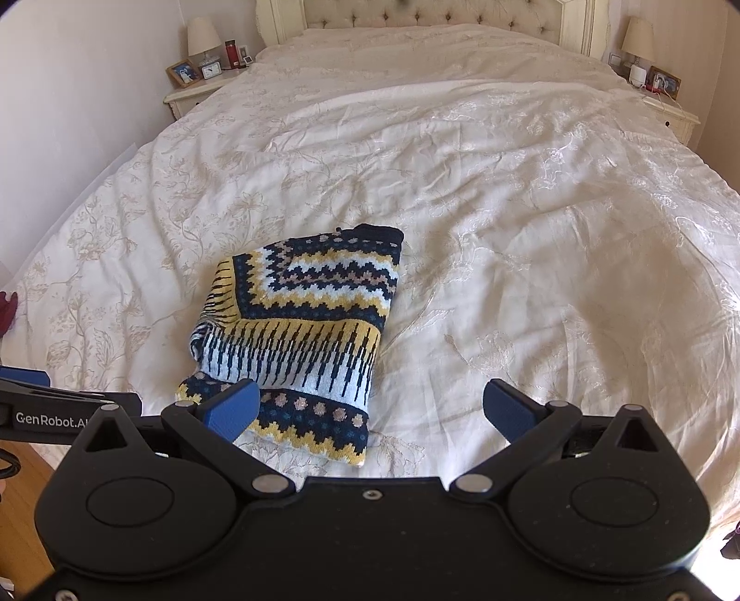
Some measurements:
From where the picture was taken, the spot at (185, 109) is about 1517 mm away.
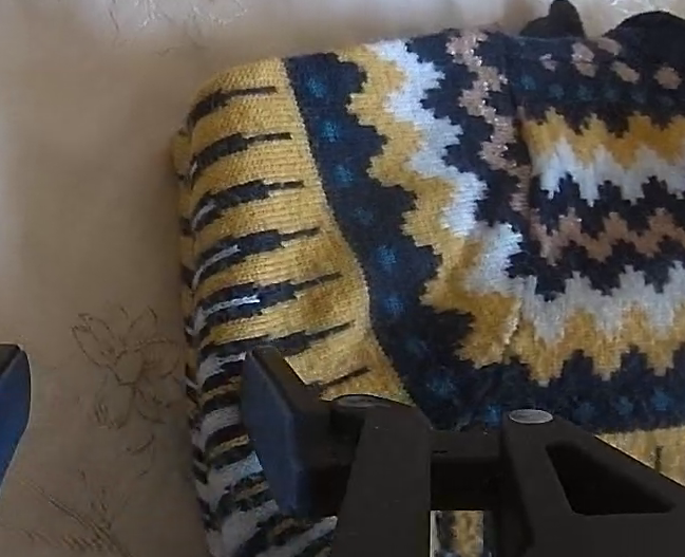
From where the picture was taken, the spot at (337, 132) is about 200 mm away.
